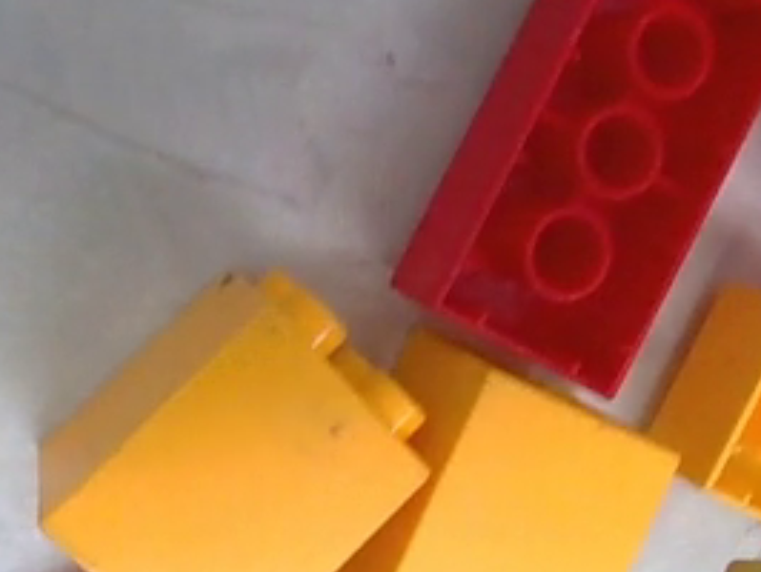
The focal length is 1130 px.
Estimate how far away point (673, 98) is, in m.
0.16
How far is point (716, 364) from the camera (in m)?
0.17
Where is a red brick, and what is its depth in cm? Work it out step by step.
Pixel: (596, 144)
Endpoints: (494, 85), (713, 196)
Apparent span = √((713 - 494)² + (196 - 85)²) = 246 px
Real span ≈ 3.5 cm
Depth = focal length × real span / apparent span = 1130 × 3.5 / 246 = 16.1 cm
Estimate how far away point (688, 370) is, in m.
0.18
